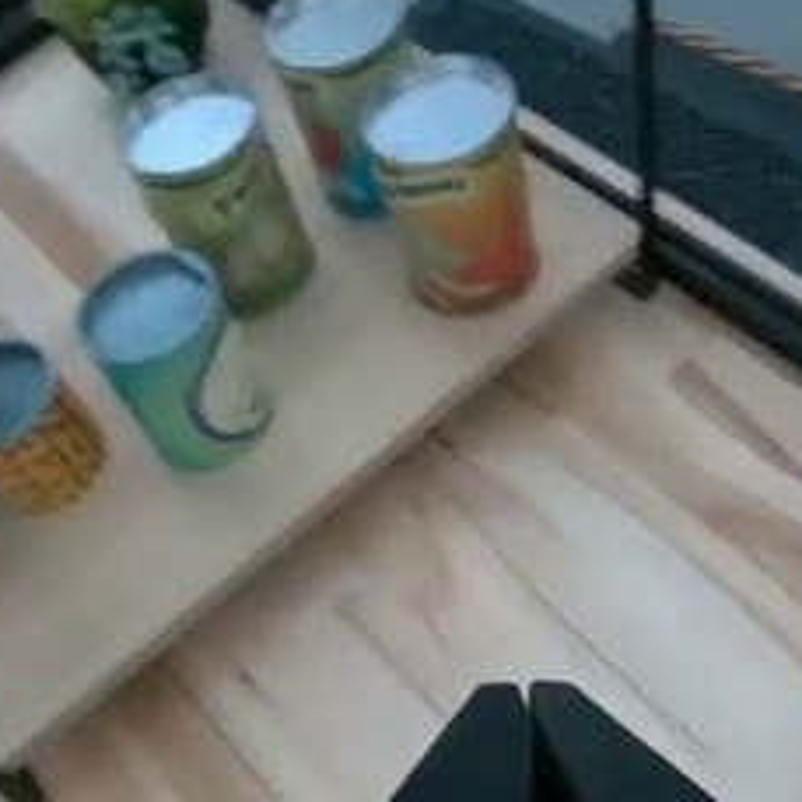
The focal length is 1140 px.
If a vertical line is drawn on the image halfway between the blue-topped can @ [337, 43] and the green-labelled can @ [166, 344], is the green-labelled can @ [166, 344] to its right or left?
left

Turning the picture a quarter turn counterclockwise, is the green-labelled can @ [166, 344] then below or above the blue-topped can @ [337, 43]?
below

